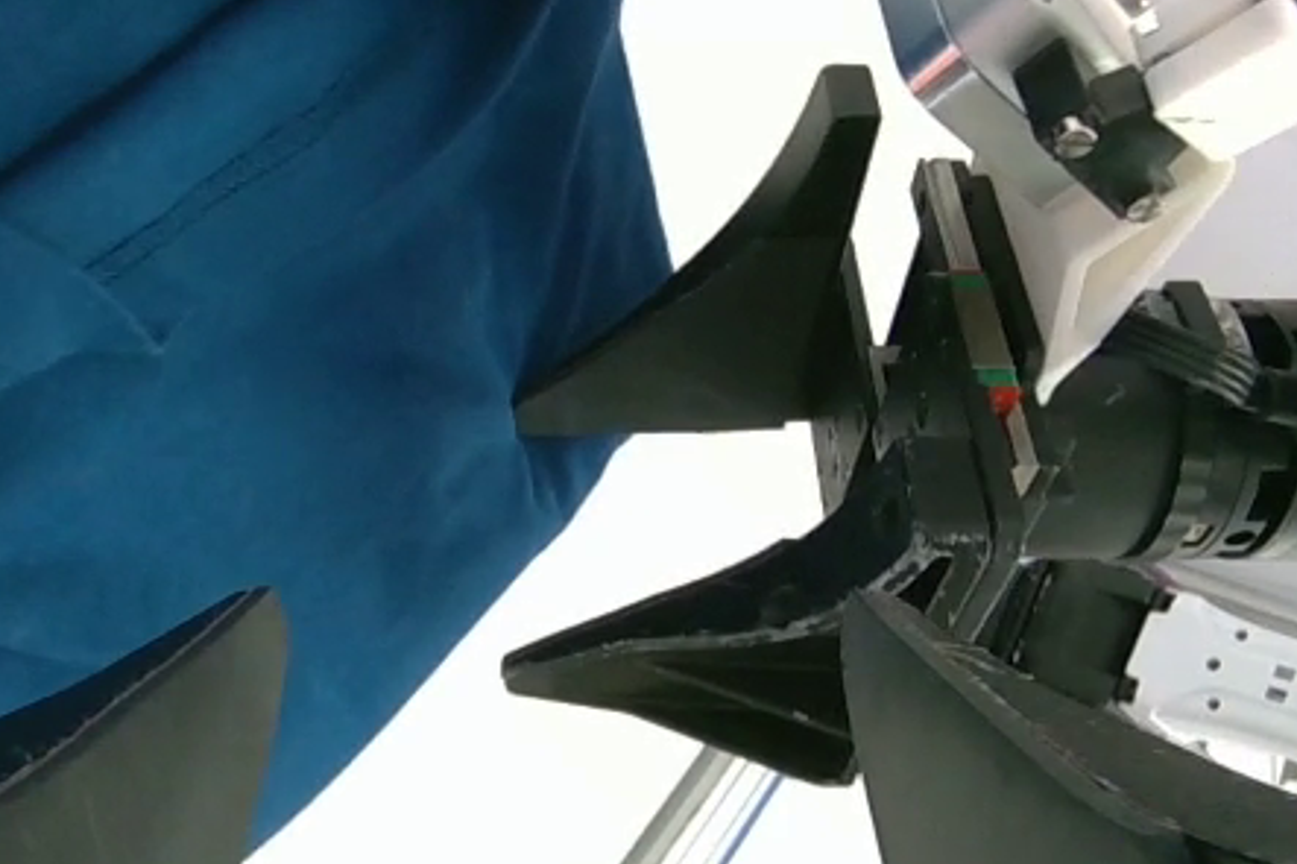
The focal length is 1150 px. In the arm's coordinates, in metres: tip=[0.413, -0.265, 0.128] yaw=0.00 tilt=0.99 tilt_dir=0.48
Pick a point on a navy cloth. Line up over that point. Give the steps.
Navy cloth: at (136, 156)
Where the gripper would land: (130, 432)
Gap right in the image: about 0.007 m
Gap up in the image: about 0.046 m
Image right, in the arm's axes = (cos(yaw), sin(yaw)) = (cos(0.00), sin(0.00)) = (1.000, 0.000)
Image up, in the arm's axes = (-sin(yaw), cos(yaw)) = (0.000, 1.000)
Move = gap right * image right + gap up * image up = 0.007 * (1.000, 0.000) + 0.046 * (0.000, 1.000) = (0.007, 0.046) m
New position = tip + move = (0.413, -0.265) + (0.007, 0.046) = (0.420, -0.219) m
Distance to move = sqrt(0.007^2 + 0.046^2) = 0.047 m
Lined up to begin with (within 0.02 m)? 0.047 >= 0.02, so no
